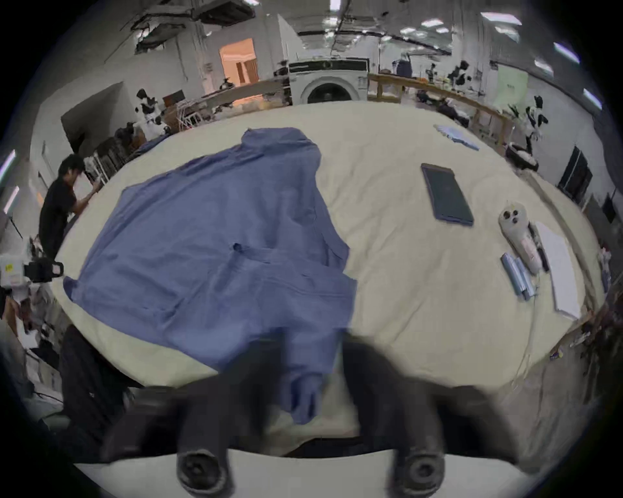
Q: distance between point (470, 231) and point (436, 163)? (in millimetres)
208 millimeters.
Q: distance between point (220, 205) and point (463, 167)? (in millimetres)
554 millimeters.
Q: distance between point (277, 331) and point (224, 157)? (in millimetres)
441 millimeters.
